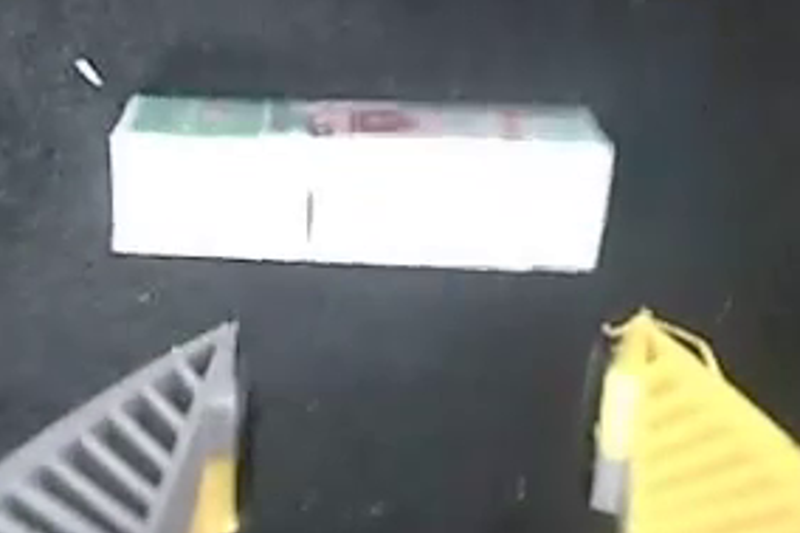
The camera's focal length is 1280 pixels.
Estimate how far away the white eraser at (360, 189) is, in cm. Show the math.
Physical size: about 3.0 cm
Opposite edges: (358, 264), (363, 101)
Size in the image = sqrt((363 - 358)^2 + (264 - 101)^2) = 163 px
Depth = focal length * physical size / size in the image = 1280 * 3.0 / 163 = 23.6 cm
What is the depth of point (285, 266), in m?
0.249
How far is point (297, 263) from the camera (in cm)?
24.9
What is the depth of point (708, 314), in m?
0.252
